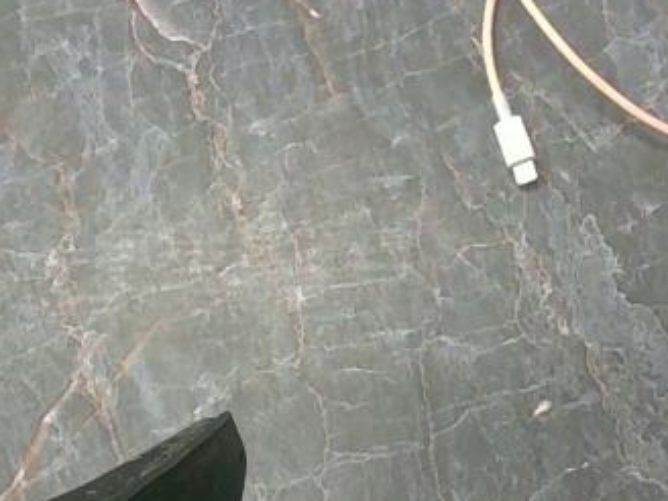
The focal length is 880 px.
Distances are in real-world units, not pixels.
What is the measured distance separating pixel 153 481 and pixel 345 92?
184 mm

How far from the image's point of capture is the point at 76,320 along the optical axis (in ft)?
0.880

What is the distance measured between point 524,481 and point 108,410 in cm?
11.8

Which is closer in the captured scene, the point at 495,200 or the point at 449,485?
the point at 449,485

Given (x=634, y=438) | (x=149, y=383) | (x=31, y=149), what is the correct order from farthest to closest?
(x=31, y=149) > (x=149, y=383) > (x=634, y=438)

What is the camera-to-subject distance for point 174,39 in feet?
0.958

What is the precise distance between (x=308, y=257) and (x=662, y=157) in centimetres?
11.2

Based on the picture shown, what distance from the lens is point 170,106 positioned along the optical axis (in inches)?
11.23

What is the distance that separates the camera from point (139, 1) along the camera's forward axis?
0.297 metres

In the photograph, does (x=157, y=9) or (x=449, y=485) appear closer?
(x=449, y=485)

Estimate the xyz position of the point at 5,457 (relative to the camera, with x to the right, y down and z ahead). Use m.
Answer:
(-0.089, 0.058, 0.259)

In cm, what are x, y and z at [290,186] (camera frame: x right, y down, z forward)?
(-1.2, -1.9, 27.3)

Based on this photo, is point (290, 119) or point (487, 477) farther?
point (290, 119)

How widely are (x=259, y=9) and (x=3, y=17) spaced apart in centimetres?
7.8

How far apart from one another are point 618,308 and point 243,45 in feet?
0.462

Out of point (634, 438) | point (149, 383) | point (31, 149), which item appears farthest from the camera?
point (31, 149)

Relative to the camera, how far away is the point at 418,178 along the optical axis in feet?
0.884

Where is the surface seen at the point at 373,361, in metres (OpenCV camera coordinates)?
(0.012, 0.032, 0.254)

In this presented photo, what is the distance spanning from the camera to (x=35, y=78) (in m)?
0.293

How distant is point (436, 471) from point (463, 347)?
3.7 centimetres

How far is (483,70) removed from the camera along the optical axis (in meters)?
0.277

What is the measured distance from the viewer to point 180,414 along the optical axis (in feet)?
0.842

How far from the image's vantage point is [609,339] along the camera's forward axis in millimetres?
248
